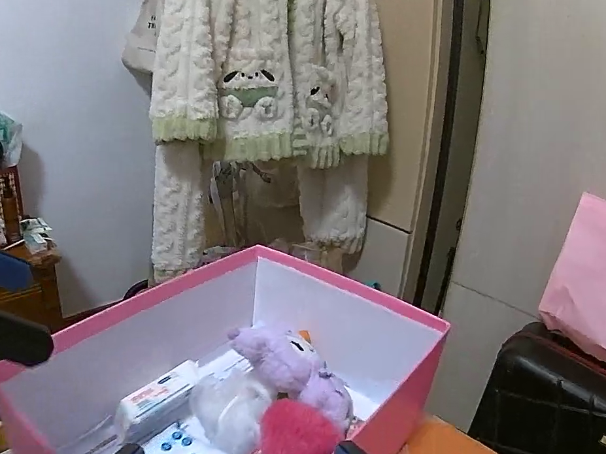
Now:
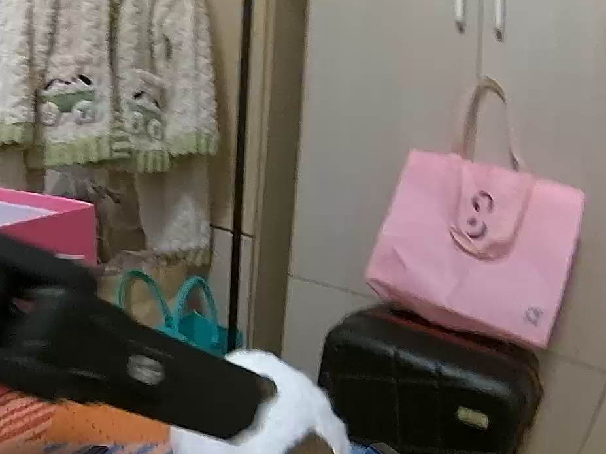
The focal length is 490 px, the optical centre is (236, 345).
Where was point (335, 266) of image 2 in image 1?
[497, 280]
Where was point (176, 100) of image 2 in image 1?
[350, 98]
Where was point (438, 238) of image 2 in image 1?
[603, 282]
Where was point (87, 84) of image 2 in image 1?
[270, 80]
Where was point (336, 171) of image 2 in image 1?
[509, 194]
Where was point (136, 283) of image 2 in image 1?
hidden
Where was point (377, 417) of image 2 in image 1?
[534, 433]
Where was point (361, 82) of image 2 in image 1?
[539, 114]
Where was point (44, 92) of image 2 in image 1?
[224, 84]
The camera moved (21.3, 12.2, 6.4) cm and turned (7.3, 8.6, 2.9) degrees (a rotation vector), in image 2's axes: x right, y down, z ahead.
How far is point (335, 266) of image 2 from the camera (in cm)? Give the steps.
Same point in image 1: (497, 280)
Lens distortion: too large to triangulate
Depth by eye ≈ 97.4 cm
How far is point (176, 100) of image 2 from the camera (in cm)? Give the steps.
Same point in image 1: (350, 98)
Lens distortion: too large to triangulate
Depth by eye ≈ 100.9 cm
